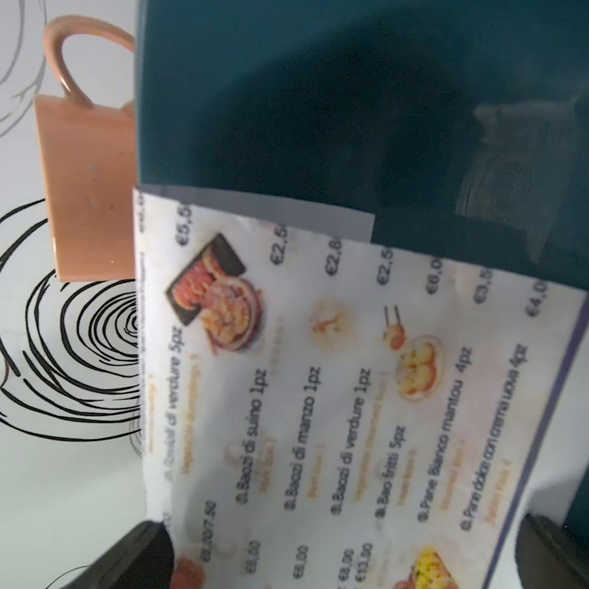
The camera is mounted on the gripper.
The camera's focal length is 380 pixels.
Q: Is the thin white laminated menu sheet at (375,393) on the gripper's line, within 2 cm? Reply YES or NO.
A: NO
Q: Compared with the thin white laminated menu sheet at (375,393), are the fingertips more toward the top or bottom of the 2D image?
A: bottom
